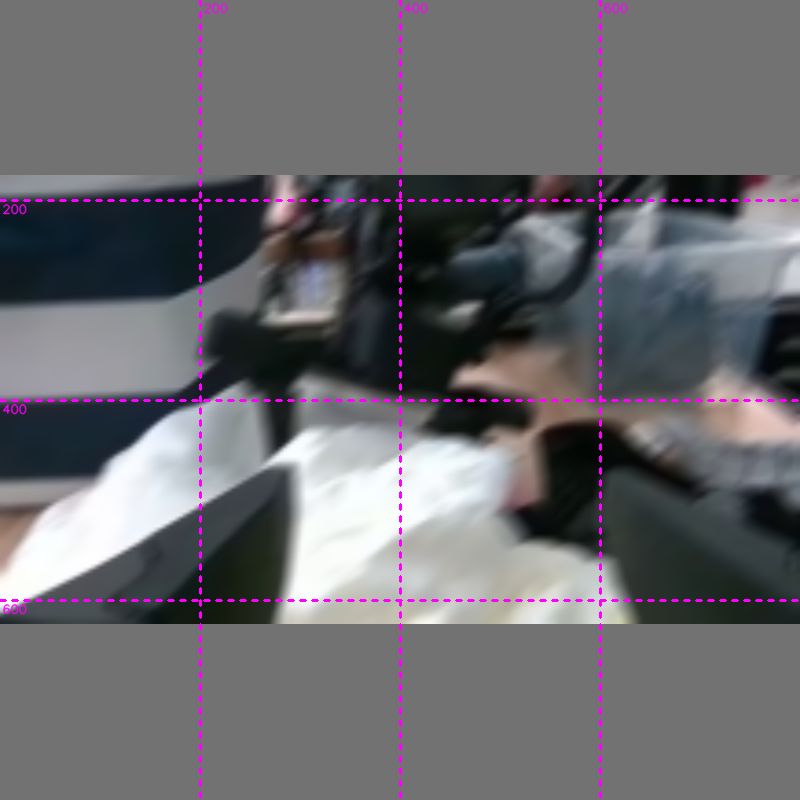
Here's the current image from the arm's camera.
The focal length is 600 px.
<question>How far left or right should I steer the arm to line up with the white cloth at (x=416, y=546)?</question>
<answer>5mm left</answer>
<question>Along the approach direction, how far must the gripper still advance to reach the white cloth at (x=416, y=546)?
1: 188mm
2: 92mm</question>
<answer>2</answer>
